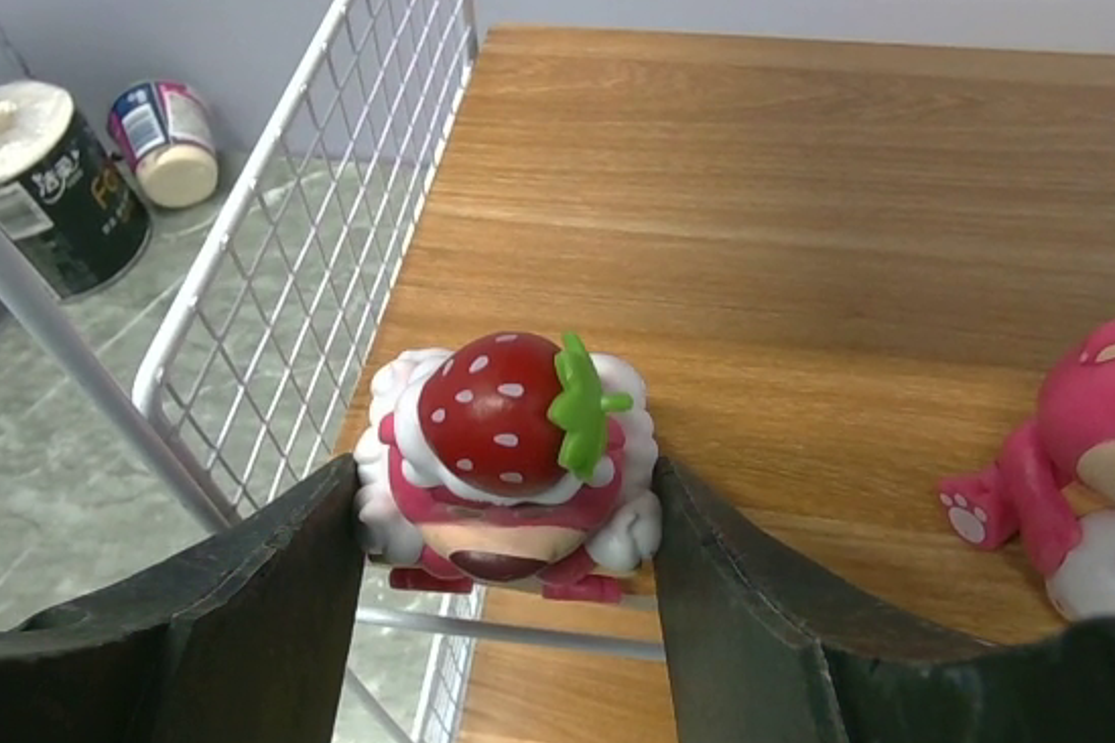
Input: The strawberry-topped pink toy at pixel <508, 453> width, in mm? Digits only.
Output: 50
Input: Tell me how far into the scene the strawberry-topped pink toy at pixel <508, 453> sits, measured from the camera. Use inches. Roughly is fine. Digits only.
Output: 4
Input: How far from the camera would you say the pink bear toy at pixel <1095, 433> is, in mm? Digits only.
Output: 124
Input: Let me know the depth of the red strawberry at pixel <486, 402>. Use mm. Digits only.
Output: 108
